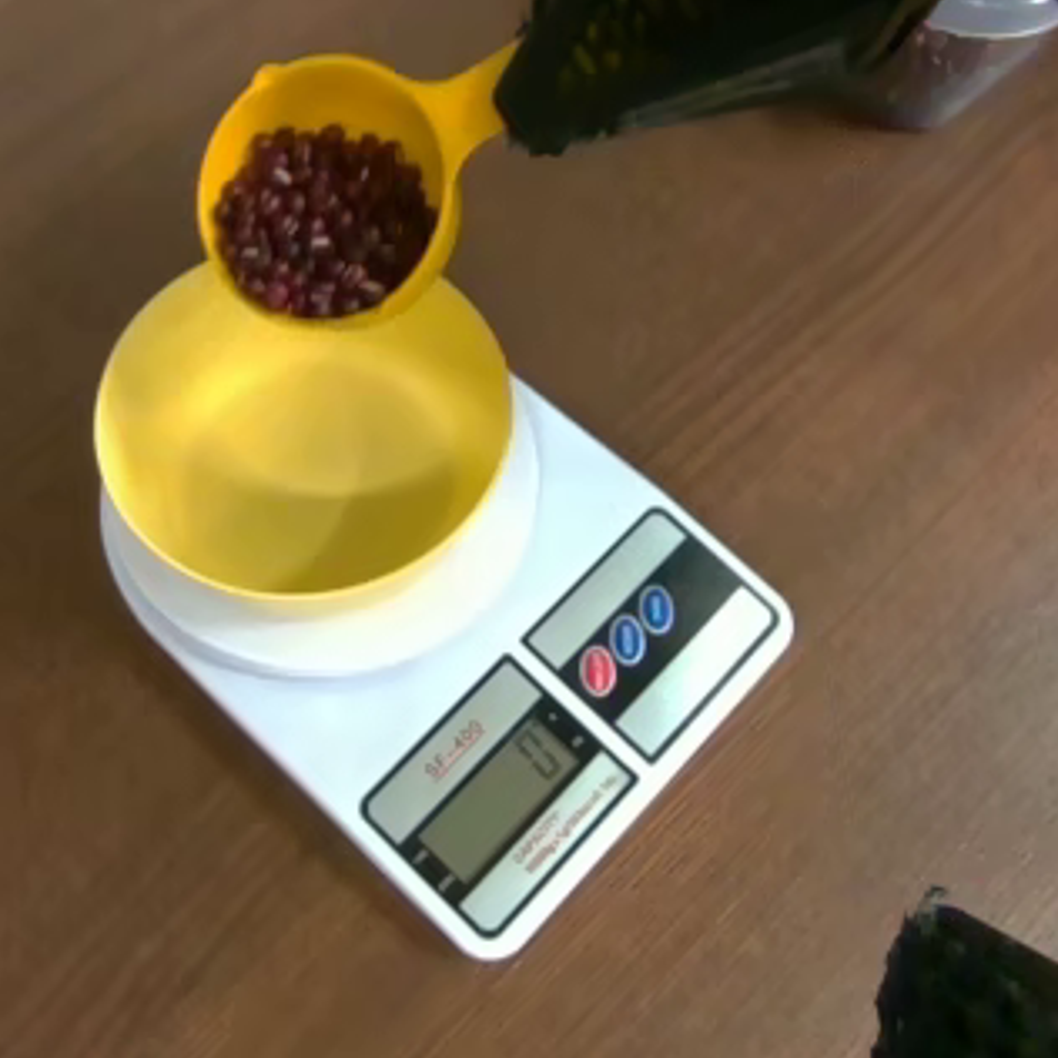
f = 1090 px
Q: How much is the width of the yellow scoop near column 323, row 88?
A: approximately 6.6 centimeters
